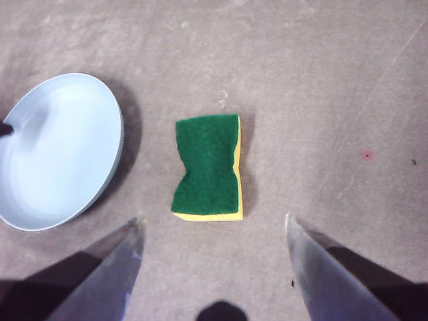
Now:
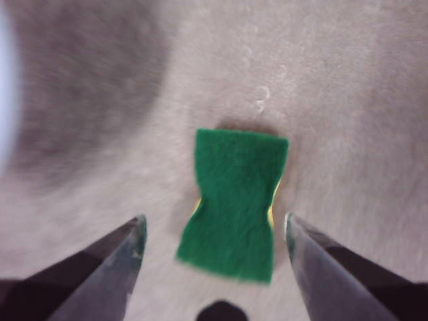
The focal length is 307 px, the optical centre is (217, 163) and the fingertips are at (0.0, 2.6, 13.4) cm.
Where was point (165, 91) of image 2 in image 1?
[155, 109]
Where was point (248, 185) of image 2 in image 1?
[213, 149]
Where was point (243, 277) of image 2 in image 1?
[218, 210]
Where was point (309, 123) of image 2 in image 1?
[257, 107]
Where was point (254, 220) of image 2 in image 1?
[221, 171]
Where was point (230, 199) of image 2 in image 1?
[203, 161]
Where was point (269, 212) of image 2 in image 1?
[234, 167]
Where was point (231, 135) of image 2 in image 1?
[198, 119]
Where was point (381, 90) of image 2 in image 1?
[303, 74]
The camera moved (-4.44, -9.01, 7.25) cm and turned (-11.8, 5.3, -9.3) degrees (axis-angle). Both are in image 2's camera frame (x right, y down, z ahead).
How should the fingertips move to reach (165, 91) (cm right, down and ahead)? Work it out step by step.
Same point in image 1: (155, 109)
Lens distortion: small
Without the rotation = (155, 109) rotated by (11.8, -5.3, 9.3) degrees = (136, 26)
Shift in y = 26 - 91 = -65 px
Pixels from centre = 26 - 163 = -137 px
Depth = (focal length * move down - pixels from centre * move ahead) / shift = (307 * (-9.01) - (-137) * 7.25) / (-65) = (-2766.07 - (-993.25)) / (-65) = -1772.82 / (-65) = 27.3 cm
Right of the camera = (x - centre x) * depth / focal length = (165 - 217) * 27.3 / 307 = -4.6 cm
Down from the camera = (y - centre y) * depth / focal length = (91 - 163) * 27.3 / 307 = -6.4 cm
From the fingertips = (right, down, depth) - fingertips = (-4.6, -6.4, 27.3) - (0.0, 2.6, 13.4) = (-4.6, -9.0, 13.9) cm
Would the fingertips close on that exact spot? no
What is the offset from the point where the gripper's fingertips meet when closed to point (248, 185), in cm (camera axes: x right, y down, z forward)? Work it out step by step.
Same point in image 1: (213, 149)
Lens distortion: small
Without the rotation = (213, 149) rotated by (11.8, -5.3, 9.3) degrees = (192, 81)
Shift in y = 81 - 185 = -104 px
Pixels from centre = 81 - 163 = -82 px
Depth = (focal length * move down - pixels from centre * move ahead) / shift = (307 * (-9.01) - (-82) * 7.25) / (-104) = (-2766.07 - (-594.5)) / (-104) = -2171.57 / (-104) = 20.9 cm
Right of the camera = (x - centre x) * depth / focal length = (248 - 217) * 20.9 / 307 = 2.1 cm
Down from the camera = (y - centre y) * depth / focal length = (185 - 163) * 20.9 / 307 = 1.5 cm
From the fingertips = (right, down, depth) - fingertips = (2.1, 1.5, 20.9) - (0.0, 2.6, 13.4) = (2.1, -1.1, 7.5) cm
Would the fingertips close on that exact spot? no
